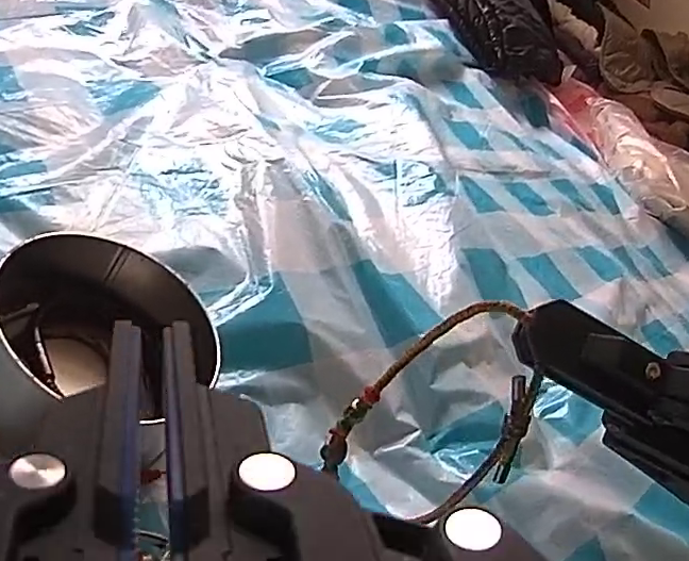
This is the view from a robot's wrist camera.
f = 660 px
Identify the one closer to the camera: the tin at x=1, y=379 or point x=7, y=30.
The tin at x=1, y=379.
What's the camera depth reading for point x=489, y=52 (cm)?
96.3 centimetres.
The tin at x=1, y=379 is how far from point x=110, y=386 (cm)?
13.8 centimetres.
